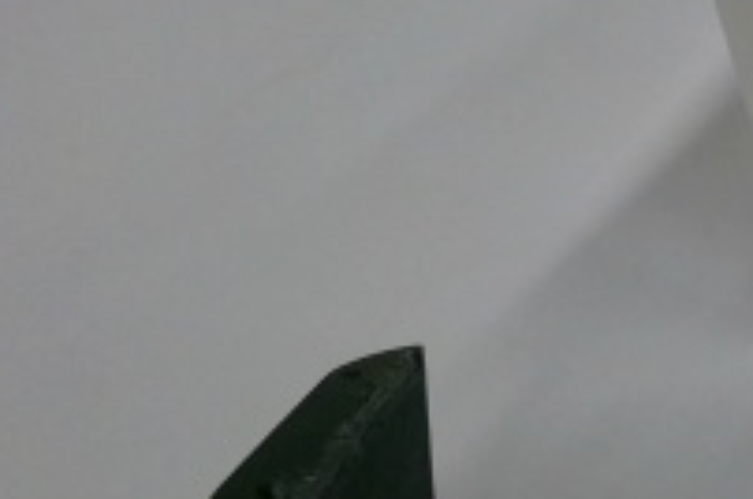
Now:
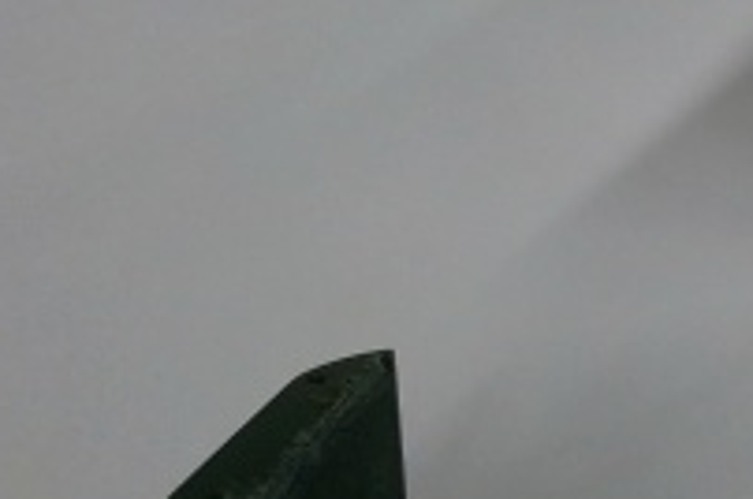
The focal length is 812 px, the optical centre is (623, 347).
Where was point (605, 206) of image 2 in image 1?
[550, 296]
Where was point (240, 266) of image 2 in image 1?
[202, 376]
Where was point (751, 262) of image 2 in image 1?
[691, 344]
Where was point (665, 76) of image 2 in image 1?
[607, 160]
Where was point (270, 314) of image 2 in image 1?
[230, 423]
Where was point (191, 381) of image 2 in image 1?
[156, 495]
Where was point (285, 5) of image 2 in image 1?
[242, 111]
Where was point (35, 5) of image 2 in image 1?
[5, 126]
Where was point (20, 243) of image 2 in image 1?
out of view
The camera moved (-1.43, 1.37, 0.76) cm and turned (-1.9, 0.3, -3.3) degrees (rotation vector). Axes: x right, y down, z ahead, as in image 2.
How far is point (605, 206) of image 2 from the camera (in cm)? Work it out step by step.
Same point in image 1: (550, 296)
Lens distortion: small
With the camera's turn undone = (550, 296) rotated by (1.9, -0.3, 3.3) degrees = (549, 265)
Shift in y = 265 − 206 = 59 px
Pixels from centre = 265 − 347 = -82 px
Depth = (focal length × move down − pixels from centre × move ahead) ÷ shift = (812 × 1.37 − (-82) × 0.76) ÷ 59 = (1112.44 − (-62.32)) ÷ 59 = 1174.76 ÷ 59 = 19.9 cm
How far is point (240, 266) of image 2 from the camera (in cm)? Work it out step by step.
Same point in image 1: (202, 376)
Lens distortion: small
With the camera's turn undone = (202, 376) rotated by (1.9, -0.3, 3.3) degrees = (196, 325)
Shift in y = 325 − 266 = 59 px
Pixels from centre = 325 − 347 = -22 px
Depth = (focal length × move down − pixels from centre × move ahead) ÷ shift = (812 × 1.37 − (-22) × 0.76) ÷ 59 = (1112.44 − (-16.72)) ÷ 59 = 1129.16 ÷ 59 = 19.1 cm
